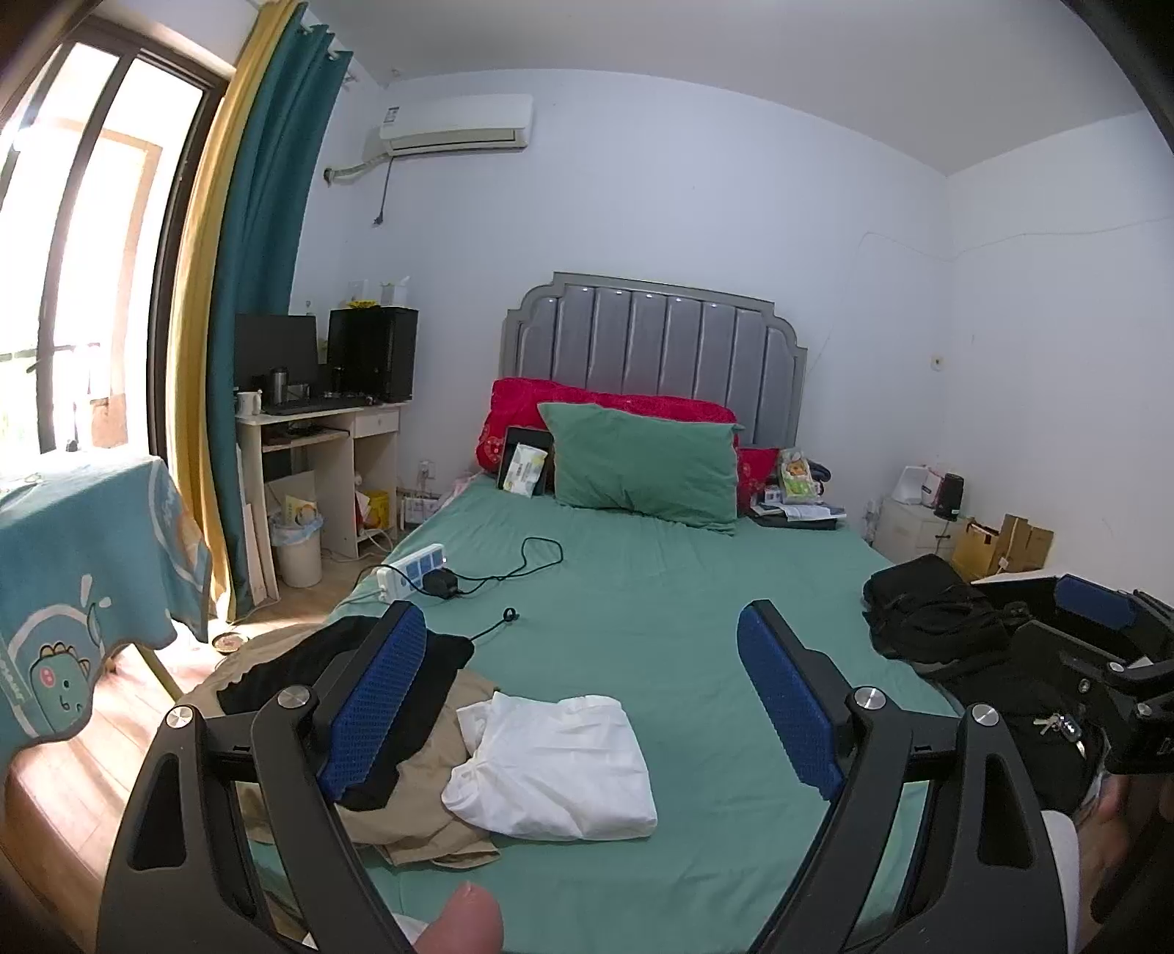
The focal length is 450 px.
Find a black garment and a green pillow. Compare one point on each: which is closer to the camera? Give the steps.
Black garment: at (299, 667), depth: about 45.1 cm
Green pillow: at (613, 459), depth: about 148.9 cm
Depths: 45.1 < 148.9
Closer: black garment
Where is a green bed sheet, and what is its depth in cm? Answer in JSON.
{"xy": [633, 621], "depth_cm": 85.4}
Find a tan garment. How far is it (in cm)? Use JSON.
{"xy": [413, 826], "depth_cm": 30.6}
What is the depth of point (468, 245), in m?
1.942
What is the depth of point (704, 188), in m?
1.833
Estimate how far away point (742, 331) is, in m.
1.938
